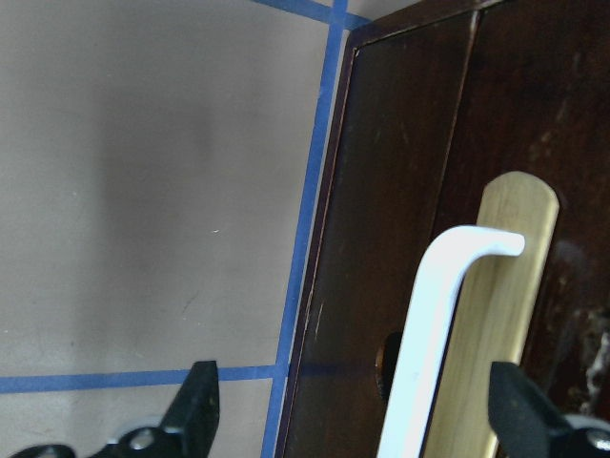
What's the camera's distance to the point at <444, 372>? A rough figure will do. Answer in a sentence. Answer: From the viewpoint of this photo, the point at <444, 372> is 0.20 m away.
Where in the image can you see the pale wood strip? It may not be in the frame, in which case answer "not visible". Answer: <524, 305>
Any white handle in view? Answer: Yes
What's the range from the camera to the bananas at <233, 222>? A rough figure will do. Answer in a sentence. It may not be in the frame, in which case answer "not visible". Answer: not visible
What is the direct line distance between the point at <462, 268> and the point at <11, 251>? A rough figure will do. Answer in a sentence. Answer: The 3D distance between the point at <462, 268> and the point at <11, 251> comes to 0.25 m.
